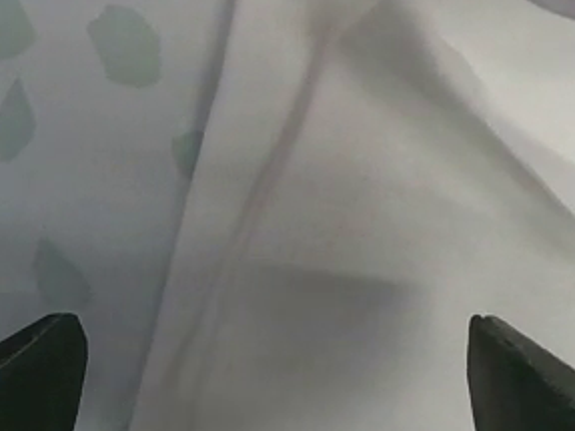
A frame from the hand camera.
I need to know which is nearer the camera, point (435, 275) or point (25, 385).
point (25, 385)
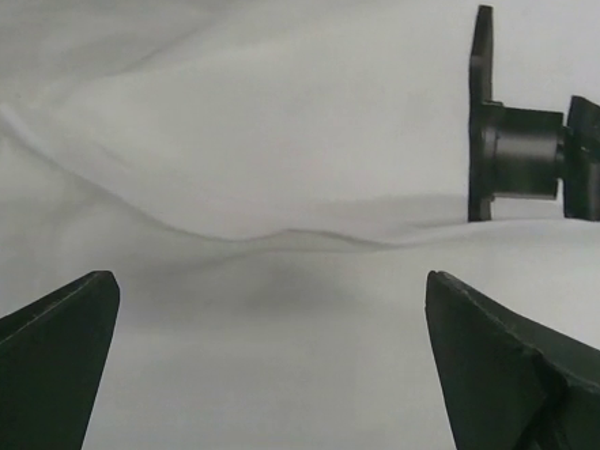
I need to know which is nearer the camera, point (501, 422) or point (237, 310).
point (501, 422)
